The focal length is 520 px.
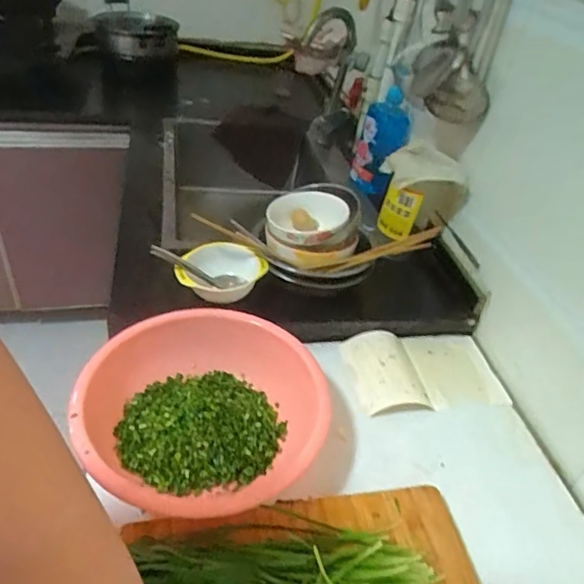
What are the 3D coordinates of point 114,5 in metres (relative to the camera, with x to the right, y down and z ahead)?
(-0.583, -0.942, 1.698)

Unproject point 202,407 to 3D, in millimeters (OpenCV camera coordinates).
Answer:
(-111, 142, 637)

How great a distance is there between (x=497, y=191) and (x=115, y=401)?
0.659 meters

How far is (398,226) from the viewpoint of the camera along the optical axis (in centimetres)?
91.0

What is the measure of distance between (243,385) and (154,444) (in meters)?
0.154

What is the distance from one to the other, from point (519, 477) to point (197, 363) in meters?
0.458

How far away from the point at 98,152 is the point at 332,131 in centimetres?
67.9

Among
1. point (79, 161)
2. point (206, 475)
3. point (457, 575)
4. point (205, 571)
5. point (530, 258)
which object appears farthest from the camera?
point (79, 161)

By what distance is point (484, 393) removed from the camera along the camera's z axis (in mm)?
773

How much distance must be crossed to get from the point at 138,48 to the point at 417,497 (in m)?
1.479

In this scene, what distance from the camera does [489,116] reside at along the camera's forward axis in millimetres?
773

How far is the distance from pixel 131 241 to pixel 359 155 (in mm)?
541

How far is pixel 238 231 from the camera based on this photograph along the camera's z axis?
82.9 cm

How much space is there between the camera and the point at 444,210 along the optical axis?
0.942 meters

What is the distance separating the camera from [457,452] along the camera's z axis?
687 millimetres

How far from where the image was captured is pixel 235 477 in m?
0.633

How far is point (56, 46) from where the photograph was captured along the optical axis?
5.303 feet

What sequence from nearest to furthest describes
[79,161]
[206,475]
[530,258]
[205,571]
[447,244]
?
[205,571]
[206,475]
[530,258]
[447,244]
[79,161]

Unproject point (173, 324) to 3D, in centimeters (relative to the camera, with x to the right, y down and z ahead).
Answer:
(-16.8, 4.6, 73.3)

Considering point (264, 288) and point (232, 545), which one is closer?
point (232, 545)

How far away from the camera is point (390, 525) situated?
0.577m

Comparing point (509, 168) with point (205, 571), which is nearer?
point (205, 571)

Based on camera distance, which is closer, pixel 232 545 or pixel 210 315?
pixel 232 545
